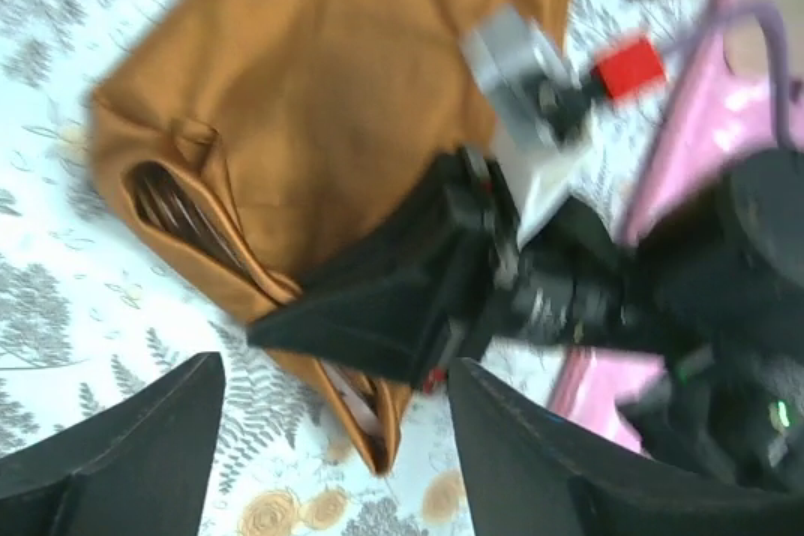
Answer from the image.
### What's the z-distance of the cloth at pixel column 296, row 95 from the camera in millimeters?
284

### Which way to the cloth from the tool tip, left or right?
left

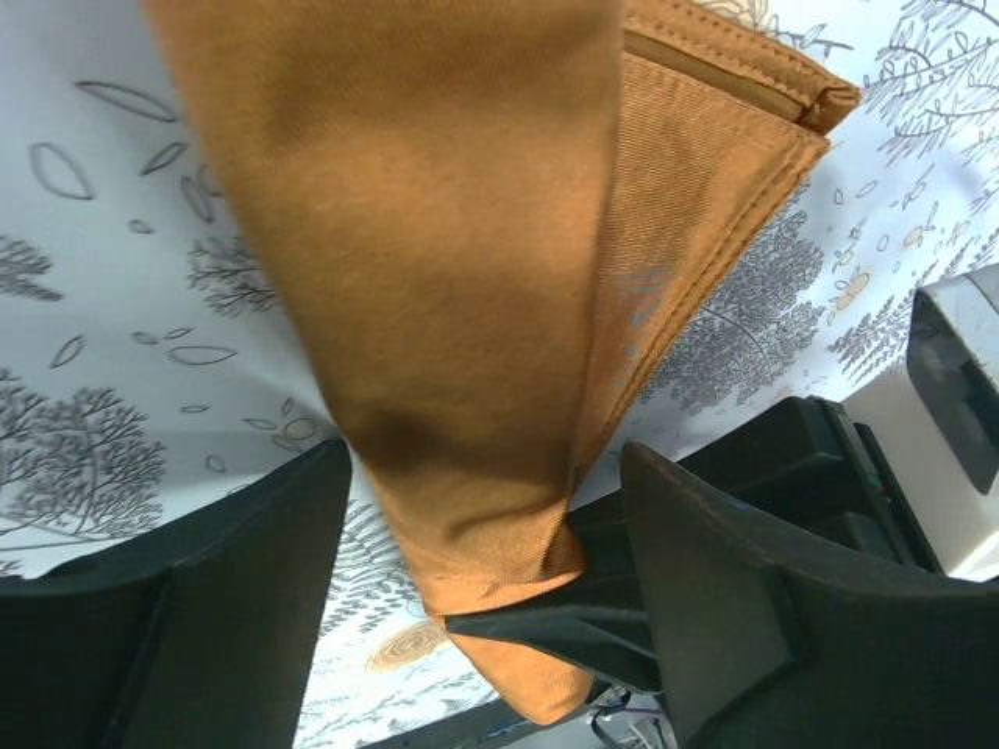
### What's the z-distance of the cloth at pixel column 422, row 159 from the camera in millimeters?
99

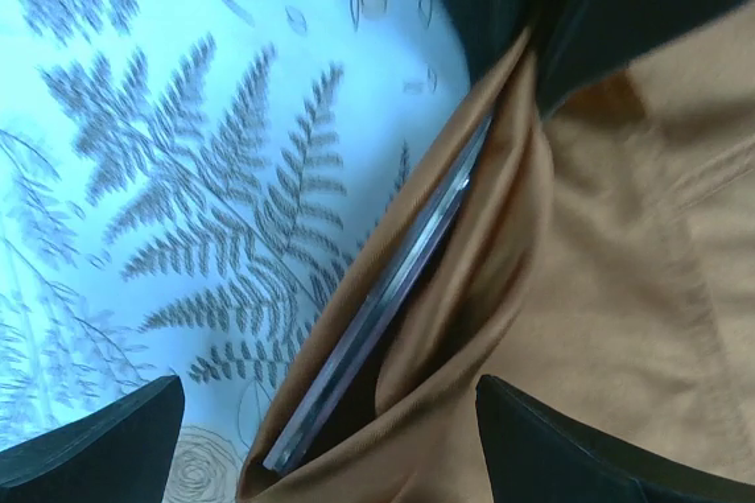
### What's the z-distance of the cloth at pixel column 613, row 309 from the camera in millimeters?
151

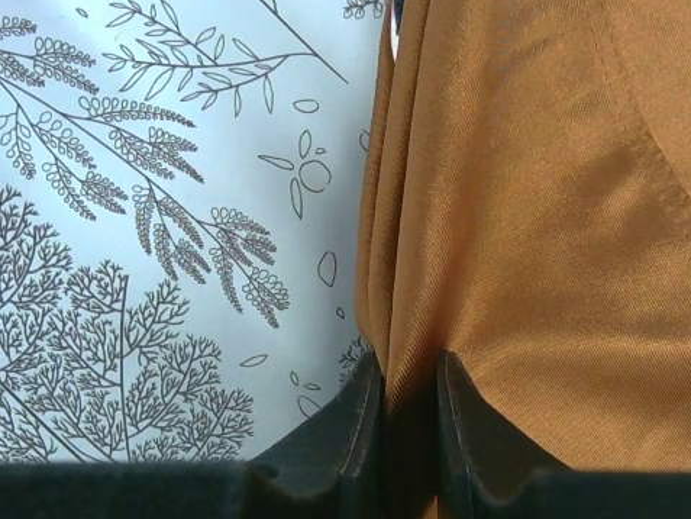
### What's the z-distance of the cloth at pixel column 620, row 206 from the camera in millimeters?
149

